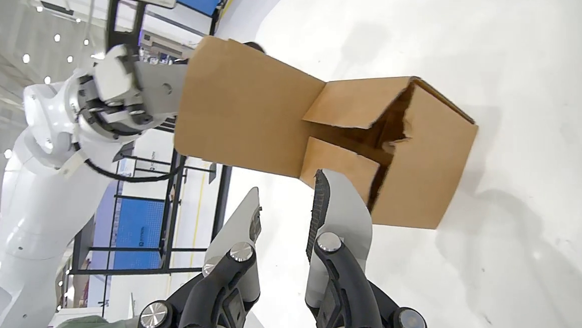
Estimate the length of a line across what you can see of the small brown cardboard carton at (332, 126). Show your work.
Real size ≈ 19.8 cm
Endpoints: (187, 75), (461, 173)
Size in the image = sqrt((461 - 187)^2 + (173 - 75)^2) = 291 px
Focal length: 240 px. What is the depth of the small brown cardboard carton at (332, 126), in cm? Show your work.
Distance = focal length * real size / size in the image = 240 * 19.8 / 291 = 16.3 cm
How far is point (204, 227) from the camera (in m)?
2.936
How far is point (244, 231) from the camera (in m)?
0.099
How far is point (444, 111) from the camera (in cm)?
14.0
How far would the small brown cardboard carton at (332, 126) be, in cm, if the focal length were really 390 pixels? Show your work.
Distance = focal length * real size / size in the image = 390 * 19.8 / 291 = 26.5 cm
